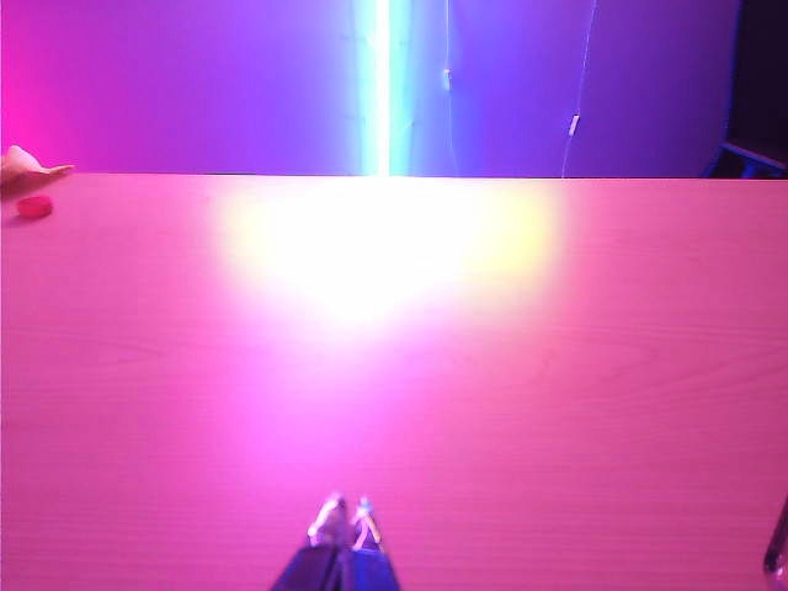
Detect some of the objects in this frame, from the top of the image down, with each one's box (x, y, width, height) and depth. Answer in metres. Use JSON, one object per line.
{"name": "neon light tube", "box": [376, 0, 16, 176], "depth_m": 1.734}
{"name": "red bottle cap", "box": [17, 196, 36, 22], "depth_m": 0.583}

